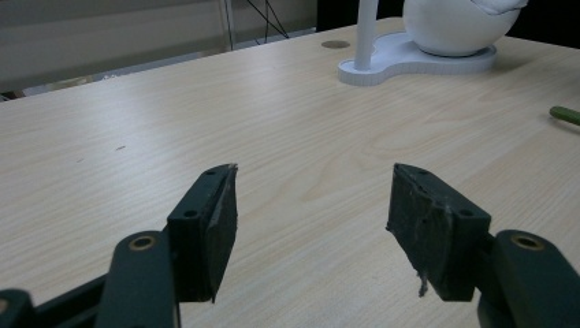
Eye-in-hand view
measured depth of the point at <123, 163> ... 24.9 cm
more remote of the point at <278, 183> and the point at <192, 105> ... the point at <192, 105>
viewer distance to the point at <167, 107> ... 33.7 cm
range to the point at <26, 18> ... 91.6 cm
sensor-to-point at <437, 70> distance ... 37.5 cm
